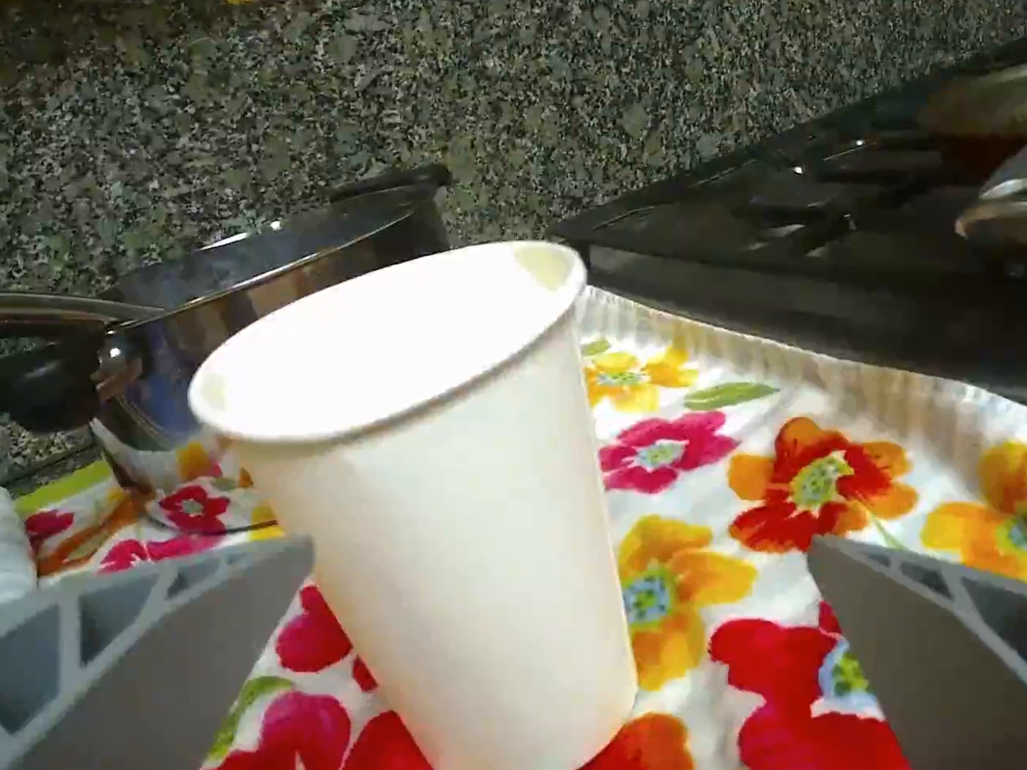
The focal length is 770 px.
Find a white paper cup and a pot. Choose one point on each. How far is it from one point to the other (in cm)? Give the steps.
White paper cup: at (406, 414), depth ≈ 12.1 cm
Pot: at (116, 365), depth ≈ 28.1 cm
Difference across the image ≈ 14.3 cm
Depth difference = 28.1 − 12.1 = 16.0 cm
Total distance = √(difference across the image² + depth difference²) = √(14.3² + 16.0²) = 21.5 cm
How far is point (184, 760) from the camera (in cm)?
8.5
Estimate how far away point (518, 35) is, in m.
0.619
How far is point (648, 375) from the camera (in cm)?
35.1
